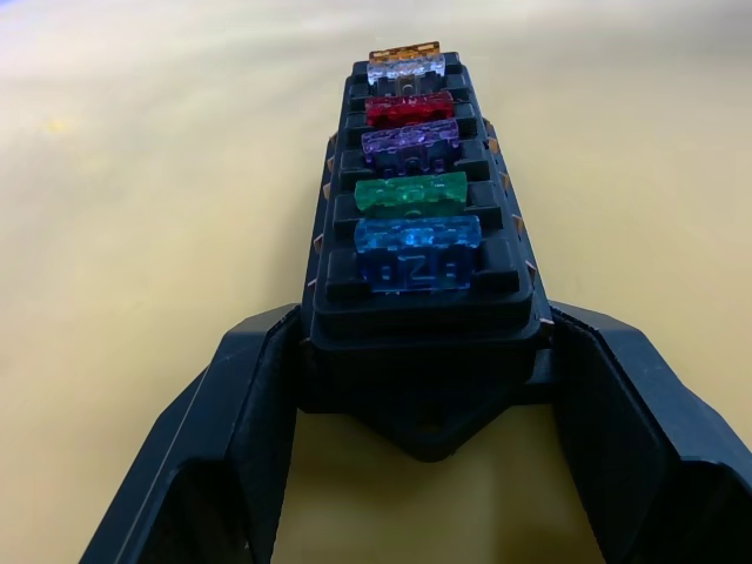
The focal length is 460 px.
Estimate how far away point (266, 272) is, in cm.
12.8
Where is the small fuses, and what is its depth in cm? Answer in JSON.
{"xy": [411, 188], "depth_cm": 9.6}
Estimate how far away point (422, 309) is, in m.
0.076
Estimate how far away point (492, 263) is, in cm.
7.8
